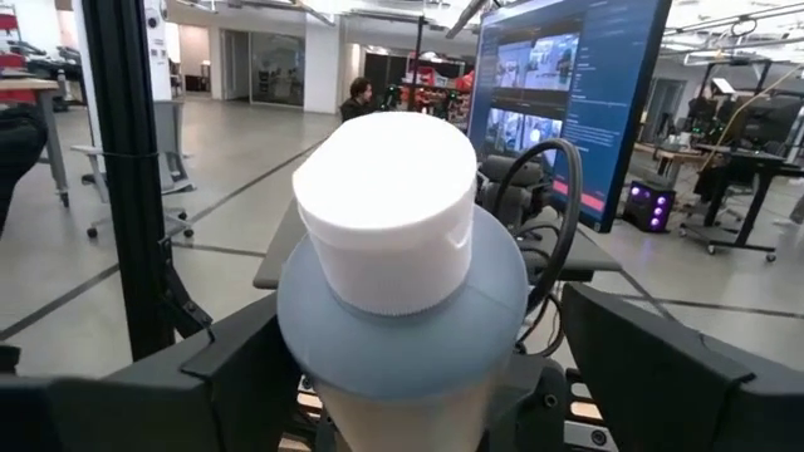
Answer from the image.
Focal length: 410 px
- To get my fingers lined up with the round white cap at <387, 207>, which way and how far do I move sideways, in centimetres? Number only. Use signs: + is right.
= -1.2
